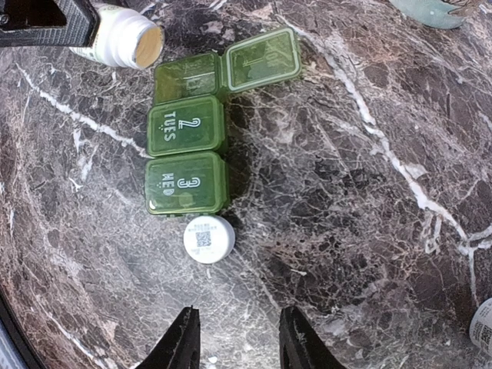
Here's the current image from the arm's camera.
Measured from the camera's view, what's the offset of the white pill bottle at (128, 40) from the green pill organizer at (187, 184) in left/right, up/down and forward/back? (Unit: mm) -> 22 left; 60 up; 29 back
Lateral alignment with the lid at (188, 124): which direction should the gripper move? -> left
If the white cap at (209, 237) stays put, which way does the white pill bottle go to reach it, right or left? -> right
